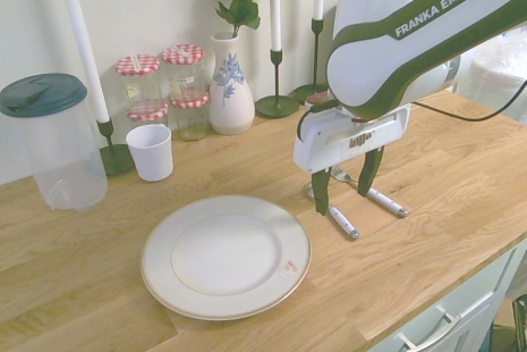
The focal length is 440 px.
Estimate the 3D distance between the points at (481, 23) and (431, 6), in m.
0.04
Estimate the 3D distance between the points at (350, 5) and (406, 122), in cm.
22.4
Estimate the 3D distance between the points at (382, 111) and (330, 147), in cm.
16.6
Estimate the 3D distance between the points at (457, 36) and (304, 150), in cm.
26.7
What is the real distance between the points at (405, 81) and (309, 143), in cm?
19.2
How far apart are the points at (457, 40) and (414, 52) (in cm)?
4.0
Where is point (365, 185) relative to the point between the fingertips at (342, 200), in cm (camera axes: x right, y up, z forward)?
3.8, 2.4, 0.4
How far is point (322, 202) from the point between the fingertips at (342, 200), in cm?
5.3
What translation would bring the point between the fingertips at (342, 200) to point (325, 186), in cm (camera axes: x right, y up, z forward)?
-3.6, 2.3, -6.2
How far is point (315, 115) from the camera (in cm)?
58.8
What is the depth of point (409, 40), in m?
0.40
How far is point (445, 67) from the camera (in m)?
0.47
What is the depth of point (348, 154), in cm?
64.4
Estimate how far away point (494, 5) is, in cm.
34.2
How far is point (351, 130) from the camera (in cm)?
62.6
